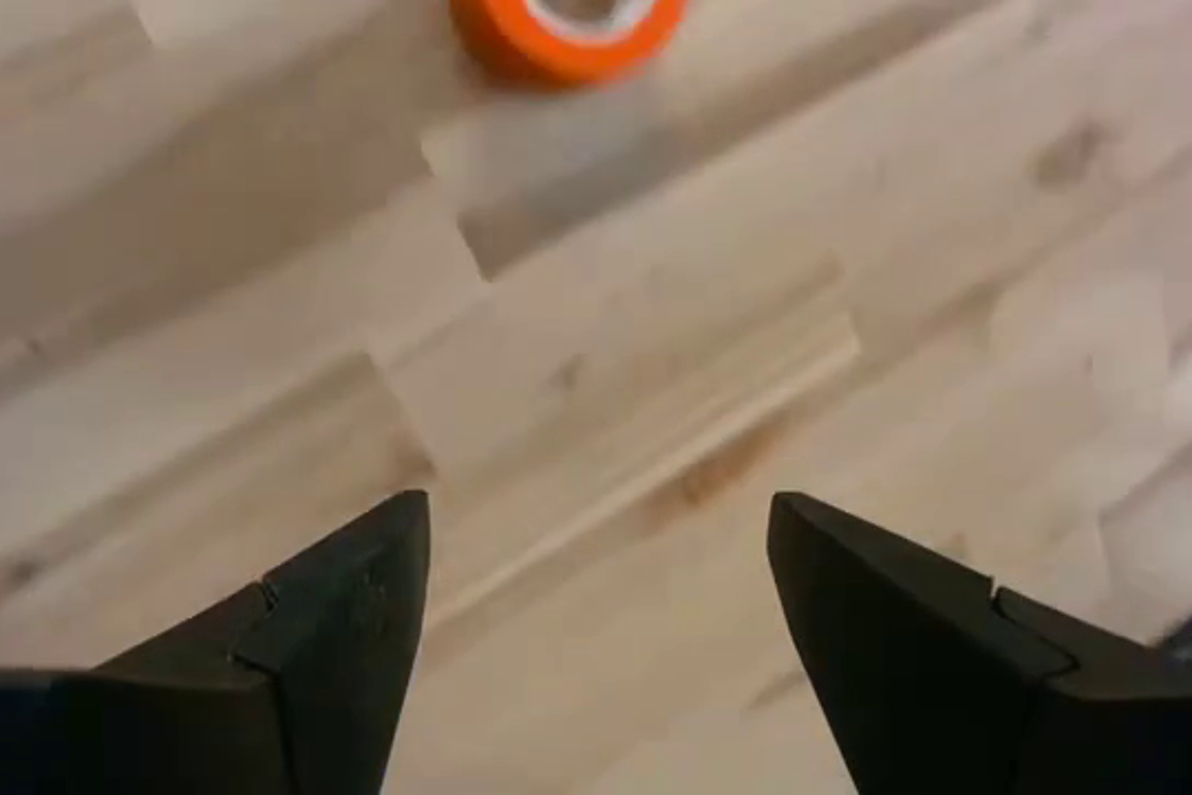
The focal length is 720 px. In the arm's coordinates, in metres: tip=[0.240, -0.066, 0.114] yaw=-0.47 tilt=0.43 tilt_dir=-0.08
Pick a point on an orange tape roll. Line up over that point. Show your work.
Orange tape roll: at (539, 47)
Going straight down, the gripper lands at: (418, 402)
Error right in the picture ≈ 0.027 m
Error up in the picture ≈ 0.093 m
Picture right, in the arm's axes = (cos(yaw), sin(yaw)) = (cos(-0.47), sin(-0.47)) = (0.892, -0.453)
Picture up, in the arm's axes = (-sin(yaw), cos(yaw)) = (0.453, 0.892)
Move = error right · picture right + error up · picture up = 0.027 · (0.892, -0.453) + 0.093 · (0.453, 0.892) = (0.066, 0.071) m
New position = tip + move = (0.240, -0.066) + (0.066, 0.071) = (0.306, 0.005) m
Distance to move = √(0.066² + 0.071²) = 0.097 m
Lined up already (within 0.02 m)? 0.097 ≥ 0.02, so no
